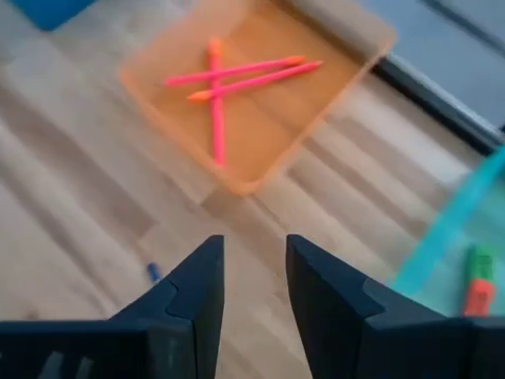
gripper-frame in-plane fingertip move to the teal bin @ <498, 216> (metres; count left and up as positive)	[-0.294, -0.106]
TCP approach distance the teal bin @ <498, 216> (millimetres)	253
